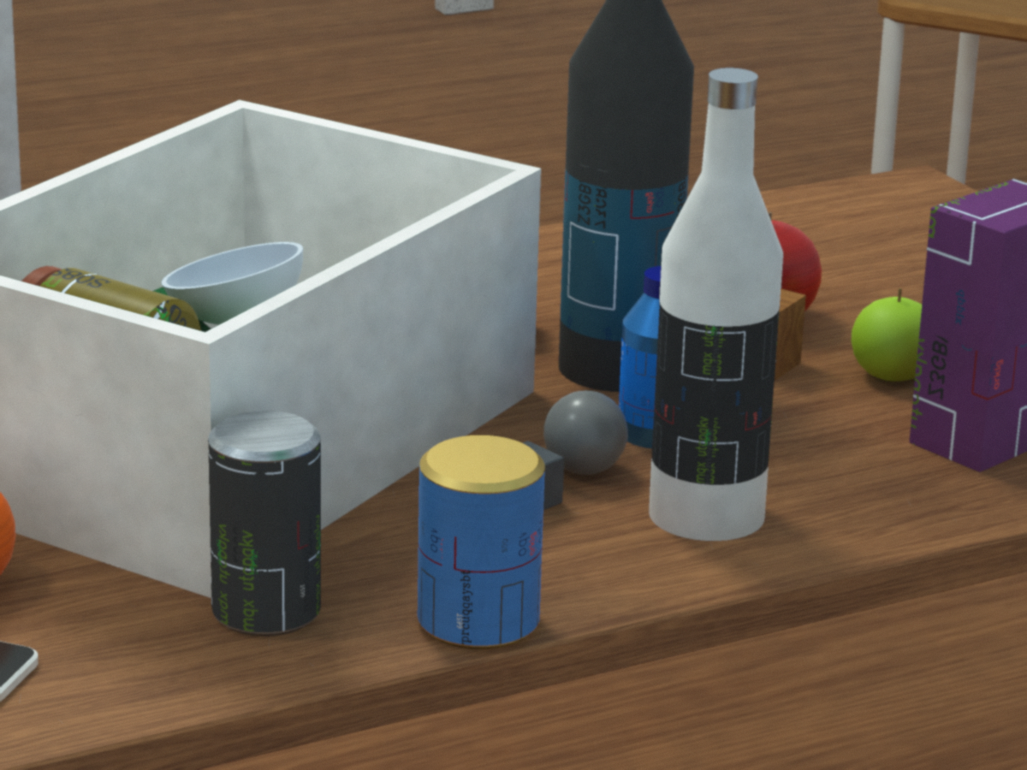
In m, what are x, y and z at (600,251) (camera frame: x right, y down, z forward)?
(0.061, -0.094, 1.958)

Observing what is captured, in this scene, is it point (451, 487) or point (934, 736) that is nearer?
point (451, 487)

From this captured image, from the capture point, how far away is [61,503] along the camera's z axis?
1.739 metres

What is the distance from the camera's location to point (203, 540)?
1684mm

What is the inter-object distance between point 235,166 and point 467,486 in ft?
1.716

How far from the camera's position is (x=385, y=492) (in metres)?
1.838

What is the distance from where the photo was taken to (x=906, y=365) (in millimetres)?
2000

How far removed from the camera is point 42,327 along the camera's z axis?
169.5cm

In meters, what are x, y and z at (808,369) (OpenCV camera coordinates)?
(0.218, -0.012, 2.045)

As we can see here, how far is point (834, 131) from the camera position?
14.998 ft

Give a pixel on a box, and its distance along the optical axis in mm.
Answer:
[974,330], 1860 mm

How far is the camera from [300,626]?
1658mm

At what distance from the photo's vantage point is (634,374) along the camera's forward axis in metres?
1.896

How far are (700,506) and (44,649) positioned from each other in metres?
0.429

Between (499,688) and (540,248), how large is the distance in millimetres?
676

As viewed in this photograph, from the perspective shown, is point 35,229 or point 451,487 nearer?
point 451,487

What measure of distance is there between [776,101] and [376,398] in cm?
299.4

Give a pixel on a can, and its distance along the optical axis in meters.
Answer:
(265, 522), 1.619 meters

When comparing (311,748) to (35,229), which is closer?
(35,229)
